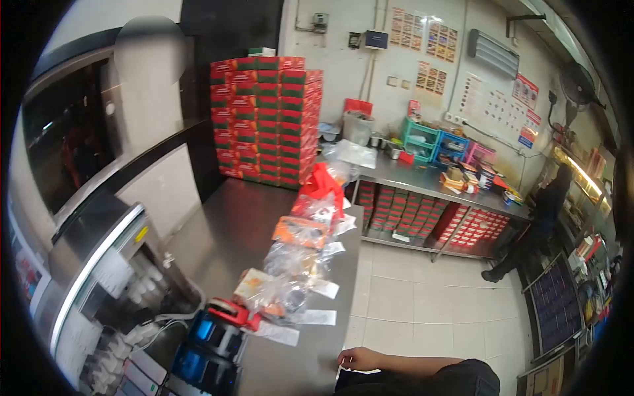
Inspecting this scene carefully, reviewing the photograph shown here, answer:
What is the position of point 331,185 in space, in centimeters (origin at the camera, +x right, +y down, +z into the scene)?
(4.7, -4.1, 83.4)

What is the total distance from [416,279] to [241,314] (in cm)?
157.7

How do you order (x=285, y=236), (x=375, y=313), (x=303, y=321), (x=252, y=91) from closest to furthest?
(x=303, y=321) < (x=285, y=236) < (x=252, y=91) < (x=375, y=313)

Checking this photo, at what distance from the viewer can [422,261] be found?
1.672m

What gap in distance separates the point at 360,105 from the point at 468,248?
5.812ft

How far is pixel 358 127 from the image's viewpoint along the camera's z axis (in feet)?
5.063

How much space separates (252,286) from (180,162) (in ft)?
1.954

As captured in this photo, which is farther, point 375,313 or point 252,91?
point 375,313

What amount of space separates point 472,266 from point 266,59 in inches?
97.01

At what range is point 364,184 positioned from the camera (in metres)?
1.490

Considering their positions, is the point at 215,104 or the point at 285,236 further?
the point at 215,104

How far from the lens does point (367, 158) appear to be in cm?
142.6

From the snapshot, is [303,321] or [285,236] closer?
[303,321]

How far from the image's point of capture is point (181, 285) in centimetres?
43.9

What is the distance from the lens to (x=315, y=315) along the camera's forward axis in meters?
0.573

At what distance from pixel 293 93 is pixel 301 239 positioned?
0.599 m

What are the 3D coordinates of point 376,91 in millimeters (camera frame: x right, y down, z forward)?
(489, -895, 1539)

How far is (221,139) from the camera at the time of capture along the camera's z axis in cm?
99.3

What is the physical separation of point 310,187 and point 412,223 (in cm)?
120.5

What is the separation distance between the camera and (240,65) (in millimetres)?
747

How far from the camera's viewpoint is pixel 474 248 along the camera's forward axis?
63.46 inches

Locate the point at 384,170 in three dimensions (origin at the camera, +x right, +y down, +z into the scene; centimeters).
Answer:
(50.8, -19.5, 151.8)

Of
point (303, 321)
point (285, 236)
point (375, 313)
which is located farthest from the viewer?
point (375, 313)
